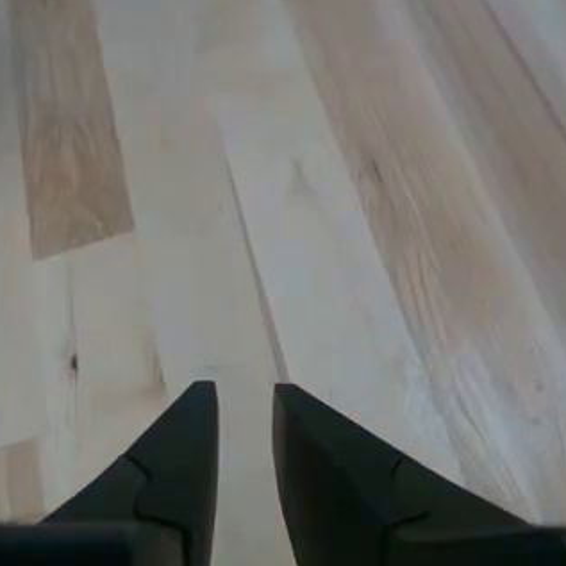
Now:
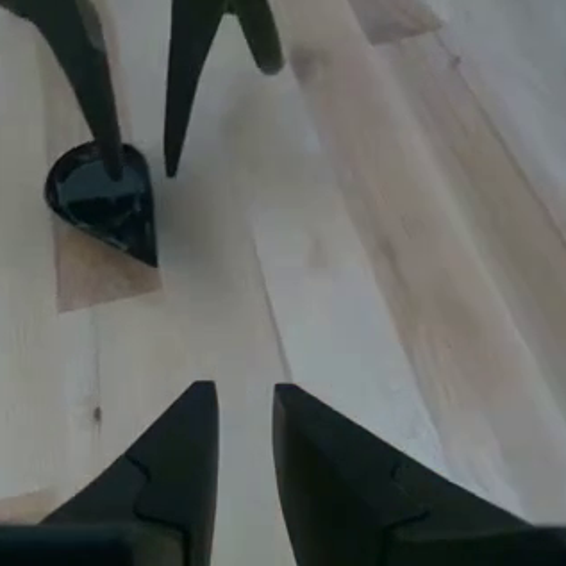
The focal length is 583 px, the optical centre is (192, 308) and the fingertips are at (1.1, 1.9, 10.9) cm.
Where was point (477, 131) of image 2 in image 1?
[475, 17]
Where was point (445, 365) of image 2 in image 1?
[434, 292]
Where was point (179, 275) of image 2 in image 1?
[153, 215]
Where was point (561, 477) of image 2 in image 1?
[556, 406]
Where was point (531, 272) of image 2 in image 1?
[532, 182]
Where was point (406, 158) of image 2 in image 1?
[396, 63]
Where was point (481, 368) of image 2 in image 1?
[473, 293]
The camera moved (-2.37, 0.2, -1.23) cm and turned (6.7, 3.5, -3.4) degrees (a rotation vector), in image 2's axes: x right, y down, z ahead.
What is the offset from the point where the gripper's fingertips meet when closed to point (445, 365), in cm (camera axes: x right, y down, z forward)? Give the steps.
Same point in image 1: (434, 292)
Lens distortion: small
Corrected for the turn = (434, 292) rotated by (-6.7, -3.5, 3.4) degrees = (393, 373)
Parallax in x = 393 - 445 = -52 px
Pixels from centre = 393 - 192 = 201 px
Depth = (focal length * move right - pixels from centre * move ahead) / parallax = (583 * (-2.37) - 201 * (-1.23)) / (-52) = (-1381.71 - (-247.23)) / (-52) = -1134.48 / (-52) = 21.8 cm
Right of the camera = (x - centre x) * depth / focal length = (445 - 192) * 21.8 / 583 = 9.5 cm
Down from the camera = (y - centre y) * depth / focal length = (365 - 308) * 21.8 / 583 = 2.1 cm
From the fingertips = (right, down, depth) - fingertips = (9.5, 2.1, 21.8) - (1.1, 1.9, 10.9) = (8.4, 0.2, 10.9) cm
Is that point where the fingertips would close? no
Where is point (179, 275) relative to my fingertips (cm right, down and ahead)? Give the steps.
Same point in image 1: (153, 215)
Lens distortion: small
Corrected for the turn = (153, 215) rotated by (-6.7, -3.5, 3.4) degrees = (121, 280)
Parallax in x = 121 - 179 = -58 px
Pixels from centre = 121 - 192 = -71 px
Depth = (focal length * move right - pixels from centre * move ahead) / parallax = (583 * (-2.37) - (-71) * (-1.23)) / (-58) = (-1381.71 - 87.33) / (-58) = -1469.04 / (-58) = 25.3 cm
Right of the camera = (x - centre x) * depth / focal length = (179 - 192) * 25.3 / 583 = -0.6 cm
Down from the camera = (y - centre y) * depth / focal length = (275 - 308) * 25.3 / 583 = -1.4 cm
From the fingertips = (right, down, depth) - fingertips = (-0.6, -1.4, 25.3) - (1.1, 1.9, 10.9) = (-1.7, -3.3, 14.4) cm
Is that point where the fingertips would close? no
